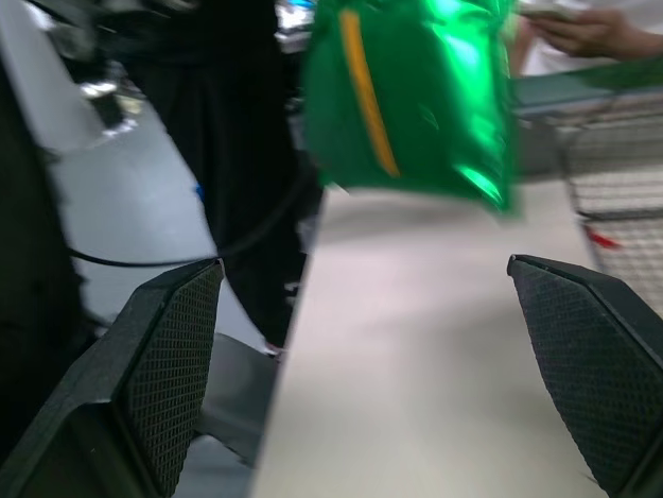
(1) Along the viewing direction, how far away is the surface at (210, 167)? No need to be exact.
Solution: about 79 centimetres
(2) From where the camera stands, is the surface at (272, 427) or the surface at (134, 323) closer?
Solution: the surface at (134, 323)
(3) Tell me which of the surface at (294, 356) and the surface at (230, 402) is more distant from the lens.
Solution: the surface at (230, 402)
(4) Depth reading at the surface at (162, 346)? No need to be exact.
Solution: about 7 centimetres
(5) Depth to the surface at (323, 299), please. No need to be exact.
Solution: about 36 centimetres
(6) how far is the surface at (210, 167) from the surface at (230, 402) in real life
No need to be exact.
Solution: about 51 centimetres
(7) Between the surface at (272, 427) and the surface at (323, 299), how far is it? No need to be exact.
Solution: about 12 centimetres
(8) Let me check the distance from the surface at (162, 346) to the surface at (294, 356). No need to be exact.
Solution: about 26 centimetres
